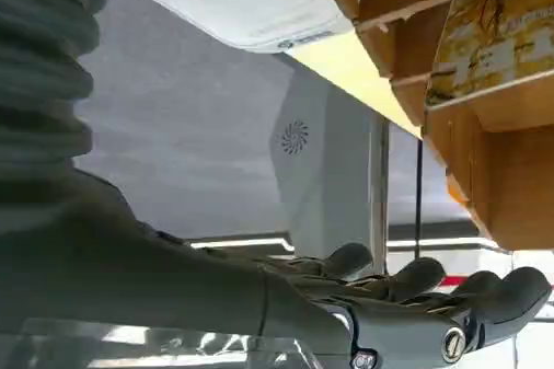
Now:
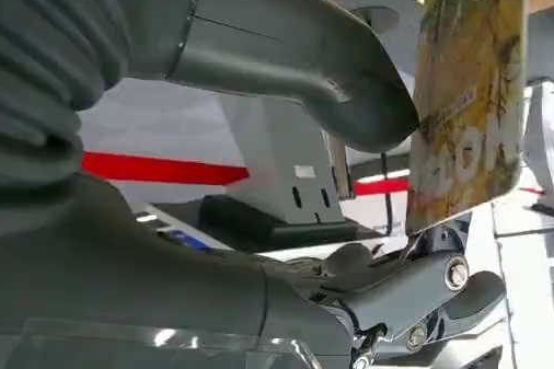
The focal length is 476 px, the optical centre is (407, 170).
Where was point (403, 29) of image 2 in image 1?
hidden
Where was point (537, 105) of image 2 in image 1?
out of view
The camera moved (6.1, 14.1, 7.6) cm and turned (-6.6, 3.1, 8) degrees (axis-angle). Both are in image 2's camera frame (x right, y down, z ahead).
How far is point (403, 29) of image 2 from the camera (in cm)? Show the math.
In image 1: hidden, so can't triangulate
Depth by eye ≈ 235.7 cm
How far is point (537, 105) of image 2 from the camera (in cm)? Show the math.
In image 1: out of view, so can't triangulate
Depth by eye ≈ 352.0 cm
